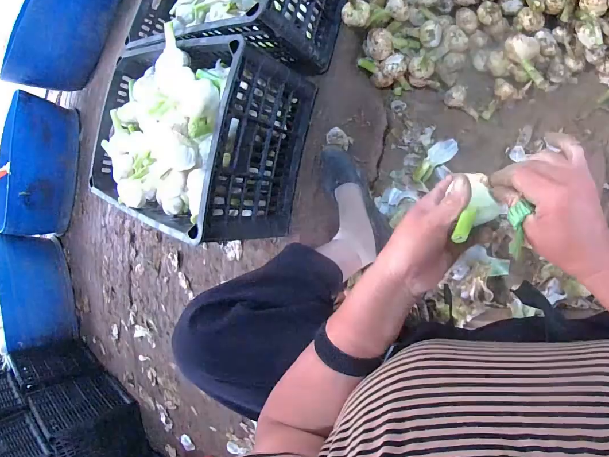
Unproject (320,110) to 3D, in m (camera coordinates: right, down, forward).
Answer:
(0.023, -0.214, 0.631)

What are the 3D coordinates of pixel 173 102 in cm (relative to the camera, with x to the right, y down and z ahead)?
(-21.2, -17.6, 49.0)

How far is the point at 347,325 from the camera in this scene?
0.304m

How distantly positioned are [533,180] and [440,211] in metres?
0.083

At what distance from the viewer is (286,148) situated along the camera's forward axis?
0.627 meters

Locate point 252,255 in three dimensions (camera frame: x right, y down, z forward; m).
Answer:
(-0.108, 0.055, 0.716)

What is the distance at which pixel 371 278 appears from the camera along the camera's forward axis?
0.988ft

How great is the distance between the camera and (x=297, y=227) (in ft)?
2.173

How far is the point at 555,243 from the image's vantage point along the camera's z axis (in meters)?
0.210

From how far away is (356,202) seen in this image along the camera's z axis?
2.041 ft

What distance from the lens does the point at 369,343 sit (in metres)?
0.300

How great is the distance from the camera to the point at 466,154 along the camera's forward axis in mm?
626

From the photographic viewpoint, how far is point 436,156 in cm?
61.9
